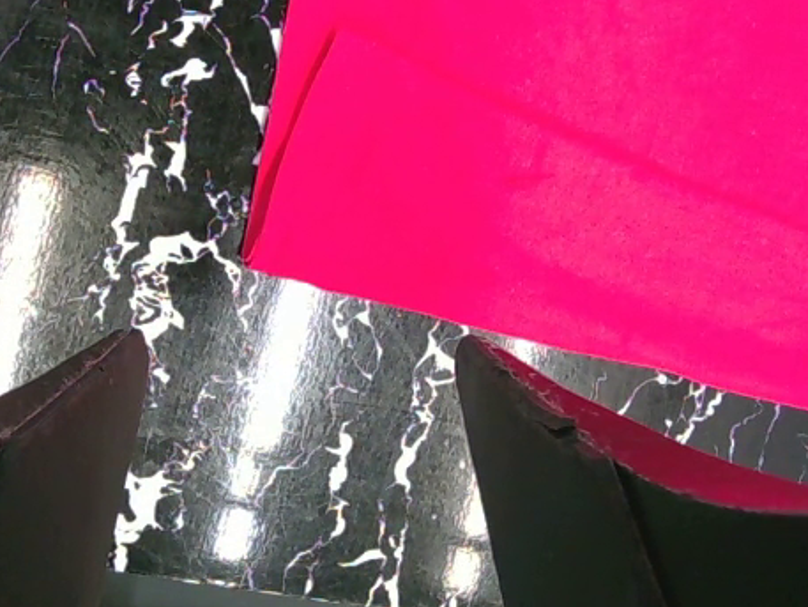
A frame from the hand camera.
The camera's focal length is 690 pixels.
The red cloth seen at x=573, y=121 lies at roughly 33.6 centimeters from the camera.
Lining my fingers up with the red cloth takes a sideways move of 13.0 centimeters right.
